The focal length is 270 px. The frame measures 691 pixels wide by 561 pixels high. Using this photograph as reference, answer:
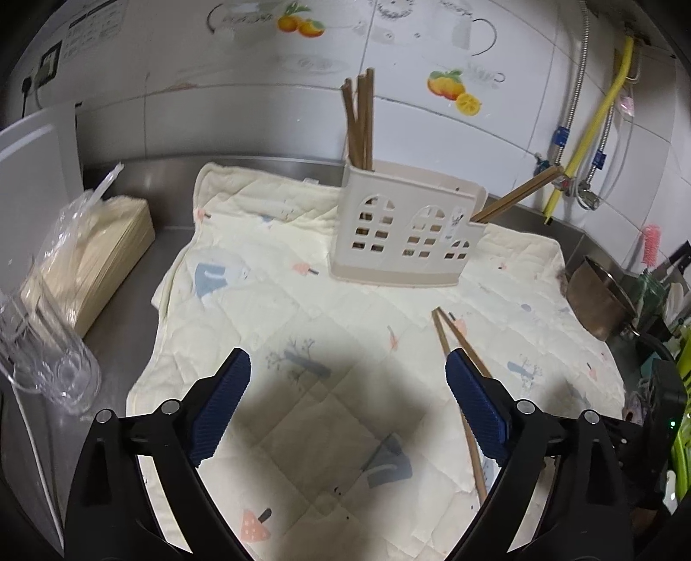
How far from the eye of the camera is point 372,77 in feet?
0.569

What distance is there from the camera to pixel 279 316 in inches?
10.50

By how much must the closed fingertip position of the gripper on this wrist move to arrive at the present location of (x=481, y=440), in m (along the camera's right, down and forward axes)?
(0.046, 0.021, -0.060)

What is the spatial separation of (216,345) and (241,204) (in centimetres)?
20.8

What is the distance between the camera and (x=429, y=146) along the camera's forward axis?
368mm

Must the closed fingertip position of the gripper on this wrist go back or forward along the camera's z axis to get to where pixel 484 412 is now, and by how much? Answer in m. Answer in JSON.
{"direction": "back", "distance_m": 0.058}

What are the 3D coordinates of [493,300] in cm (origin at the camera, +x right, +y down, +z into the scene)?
(22.1, 3.3, 36.1)

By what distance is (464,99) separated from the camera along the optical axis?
0.314 meters

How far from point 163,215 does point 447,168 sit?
476 mm

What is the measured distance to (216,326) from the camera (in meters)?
0.238

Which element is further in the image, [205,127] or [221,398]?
[205,127]

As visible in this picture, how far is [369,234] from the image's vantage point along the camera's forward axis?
11.59 inches

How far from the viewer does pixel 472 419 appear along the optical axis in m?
0.079

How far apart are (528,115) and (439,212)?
1.024ft

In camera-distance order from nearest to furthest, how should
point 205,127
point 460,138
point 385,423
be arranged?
point 385,423, point 205,127, point 460,138

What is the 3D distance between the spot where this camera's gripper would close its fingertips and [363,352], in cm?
13.1

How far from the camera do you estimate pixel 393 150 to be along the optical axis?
0.369 meters

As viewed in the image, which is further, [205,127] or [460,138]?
[460,138]

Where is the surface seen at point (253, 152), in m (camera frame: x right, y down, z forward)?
(-0.141, -0.187, 0.346)

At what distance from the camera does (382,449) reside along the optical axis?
18.0 cm

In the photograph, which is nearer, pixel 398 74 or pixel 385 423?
pixel 385 423

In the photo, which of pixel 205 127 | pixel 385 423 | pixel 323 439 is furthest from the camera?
pixel 205 127

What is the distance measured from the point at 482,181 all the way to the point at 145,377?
54.7 centimetres

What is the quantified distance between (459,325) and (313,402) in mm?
201

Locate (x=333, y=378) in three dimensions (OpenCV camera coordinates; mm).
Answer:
(-13, 89, 226)

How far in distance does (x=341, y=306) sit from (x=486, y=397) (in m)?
0.230

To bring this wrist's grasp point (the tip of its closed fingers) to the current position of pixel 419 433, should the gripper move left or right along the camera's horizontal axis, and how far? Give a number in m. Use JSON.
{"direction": "right", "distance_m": 0.061}
